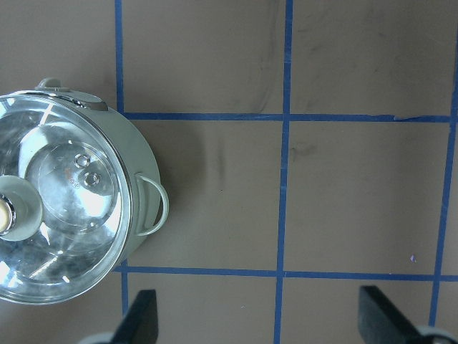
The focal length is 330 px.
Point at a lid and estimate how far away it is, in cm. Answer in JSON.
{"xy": [66, 193], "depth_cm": 44.8}
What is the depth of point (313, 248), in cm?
50.3
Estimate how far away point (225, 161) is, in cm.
49.1
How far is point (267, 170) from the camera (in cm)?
49.0
